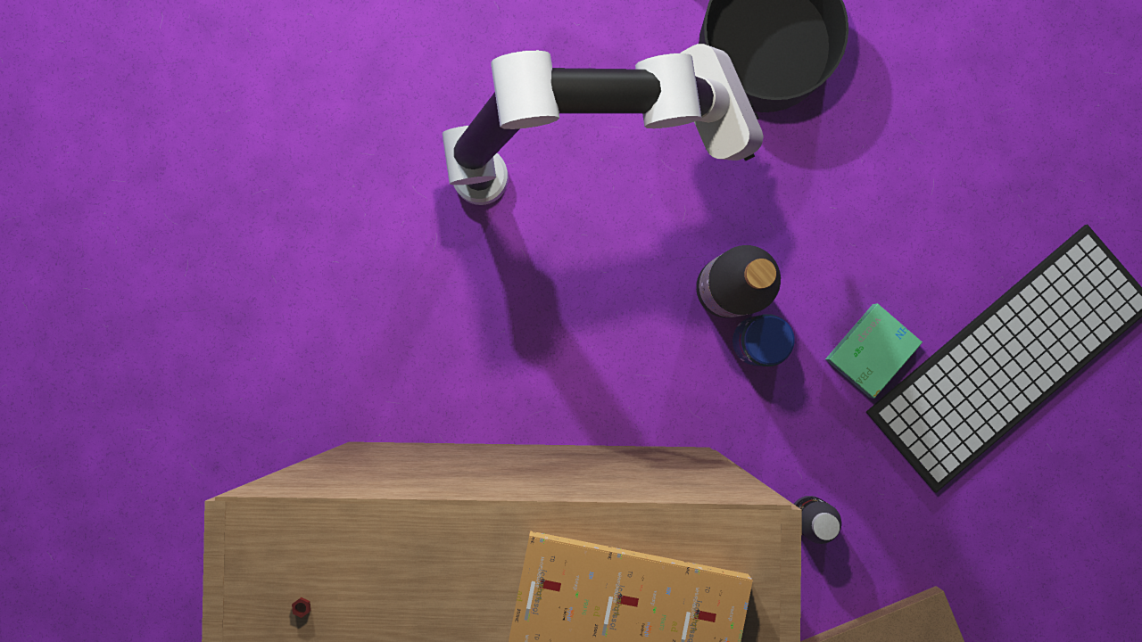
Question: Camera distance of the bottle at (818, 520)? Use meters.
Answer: about 1.52 m

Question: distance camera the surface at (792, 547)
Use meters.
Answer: about 1.02 m

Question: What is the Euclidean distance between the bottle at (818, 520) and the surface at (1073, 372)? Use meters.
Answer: about 0.38 m

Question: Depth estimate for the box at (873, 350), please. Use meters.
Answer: about 1.61 m

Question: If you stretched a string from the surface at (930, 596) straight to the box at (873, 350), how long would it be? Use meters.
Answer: about 0.30 m

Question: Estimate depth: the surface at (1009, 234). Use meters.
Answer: about 1.64 m

